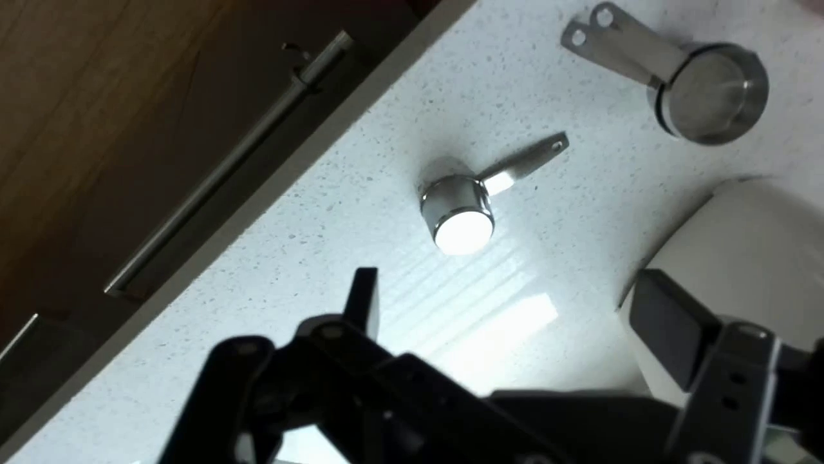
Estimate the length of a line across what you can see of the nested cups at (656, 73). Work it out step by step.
True size ~ 12.9 cm
Edge pixels: (559, 41), (764, 110)
Size in pixels = sqrt((764 - 559)**2 + (110 - 41)**2) = 216 px
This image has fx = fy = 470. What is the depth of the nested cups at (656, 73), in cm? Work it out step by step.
Distance from the camera = focal length * true size / size in pixels = 470 * 12.9 / 216 = 28.1 cm
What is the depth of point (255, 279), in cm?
37.2
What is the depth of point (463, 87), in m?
0.301
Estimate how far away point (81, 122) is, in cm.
118.8
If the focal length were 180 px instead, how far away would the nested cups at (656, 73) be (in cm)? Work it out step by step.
Distance from the camera = focal length * true size / size in pixels = 180 * 12.9 / 216 = 10.8 cm
